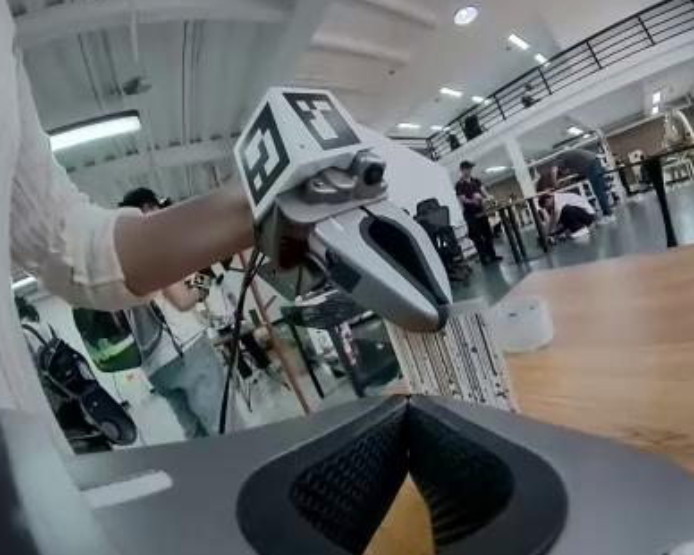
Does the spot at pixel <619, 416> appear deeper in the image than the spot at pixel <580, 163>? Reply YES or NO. NO
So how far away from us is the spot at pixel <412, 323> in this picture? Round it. 17 centimetres
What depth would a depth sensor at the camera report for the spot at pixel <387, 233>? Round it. 21 centimetres
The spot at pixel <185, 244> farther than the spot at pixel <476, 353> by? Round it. 9 centimetres
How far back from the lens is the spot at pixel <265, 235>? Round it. 20 centimetres
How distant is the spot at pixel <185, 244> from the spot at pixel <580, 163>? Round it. 447 centimetres
